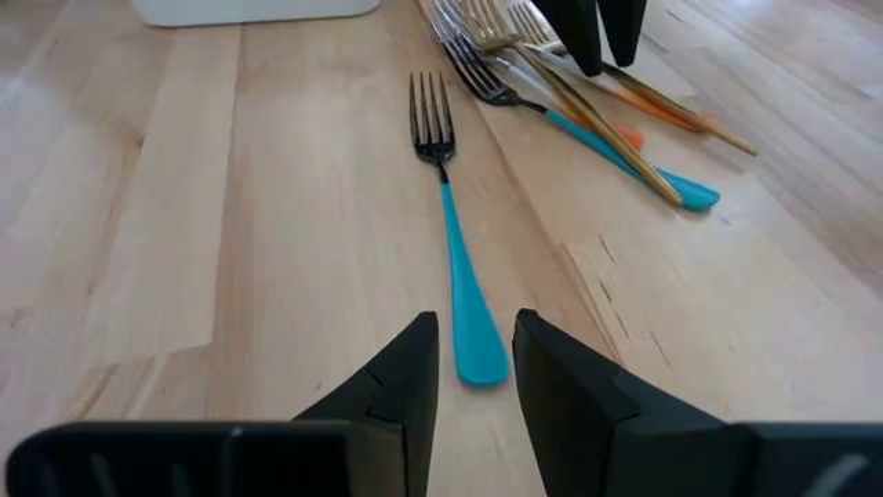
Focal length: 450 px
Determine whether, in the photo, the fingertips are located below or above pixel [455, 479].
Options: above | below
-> above
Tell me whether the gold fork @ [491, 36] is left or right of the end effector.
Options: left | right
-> right
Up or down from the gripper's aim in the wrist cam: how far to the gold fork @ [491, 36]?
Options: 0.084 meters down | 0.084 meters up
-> 0.084 meters up
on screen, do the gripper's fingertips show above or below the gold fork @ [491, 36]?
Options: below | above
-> below
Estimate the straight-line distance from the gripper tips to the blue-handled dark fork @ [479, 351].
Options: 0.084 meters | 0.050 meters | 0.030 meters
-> 0.050 meters
